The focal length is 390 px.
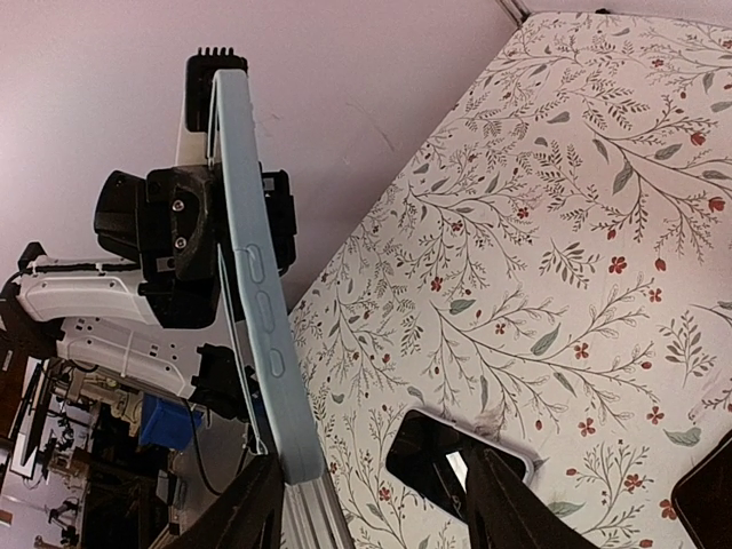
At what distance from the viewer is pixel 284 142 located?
596 mm

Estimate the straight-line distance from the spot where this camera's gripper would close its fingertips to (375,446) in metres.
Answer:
0.33

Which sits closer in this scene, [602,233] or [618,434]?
[618,434]

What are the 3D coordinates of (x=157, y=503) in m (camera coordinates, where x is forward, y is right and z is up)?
(2.803, -1.944, -2.126)

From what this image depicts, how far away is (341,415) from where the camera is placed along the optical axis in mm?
461

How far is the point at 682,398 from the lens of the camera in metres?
0.20

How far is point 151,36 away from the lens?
437 mm

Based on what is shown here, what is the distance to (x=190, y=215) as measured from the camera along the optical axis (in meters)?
0.20

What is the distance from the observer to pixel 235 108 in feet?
0.40

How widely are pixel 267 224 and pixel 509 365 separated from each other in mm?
281

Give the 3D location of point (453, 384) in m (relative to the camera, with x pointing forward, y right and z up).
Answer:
(0.362, 0.083, -0.108)

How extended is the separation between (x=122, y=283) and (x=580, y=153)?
477mm

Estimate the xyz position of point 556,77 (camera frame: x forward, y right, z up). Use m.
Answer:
(0.428, 0.247, 0.257)

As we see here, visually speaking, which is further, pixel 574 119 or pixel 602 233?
pixel 574 119

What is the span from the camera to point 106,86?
17.67 inches

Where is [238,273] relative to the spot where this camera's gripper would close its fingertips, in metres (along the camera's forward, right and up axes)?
(0.011, -0.037, 0.052)

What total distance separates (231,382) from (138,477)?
355.1 centimetres

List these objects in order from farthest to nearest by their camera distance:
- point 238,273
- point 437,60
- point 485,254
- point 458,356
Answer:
1. point 437,60
2. point 485,254
3. point 458,356
4. point 238,273

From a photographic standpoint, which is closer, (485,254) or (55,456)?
(485,254)

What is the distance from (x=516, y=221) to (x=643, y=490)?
285 mm

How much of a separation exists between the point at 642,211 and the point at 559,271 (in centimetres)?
9.6

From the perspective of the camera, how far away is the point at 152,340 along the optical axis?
1.472 feet

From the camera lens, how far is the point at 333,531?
1.241 ft

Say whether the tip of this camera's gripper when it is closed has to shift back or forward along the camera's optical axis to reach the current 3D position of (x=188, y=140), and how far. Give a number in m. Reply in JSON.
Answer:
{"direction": "forward", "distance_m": 0.126}

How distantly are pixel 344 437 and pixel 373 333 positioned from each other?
13.4cm

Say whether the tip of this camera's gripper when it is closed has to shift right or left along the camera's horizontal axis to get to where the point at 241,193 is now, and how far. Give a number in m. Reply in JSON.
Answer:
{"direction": "left", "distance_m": 0.039}

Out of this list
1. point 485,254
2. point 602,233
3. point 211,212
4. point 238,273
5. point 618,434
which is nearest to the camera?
point 238,273
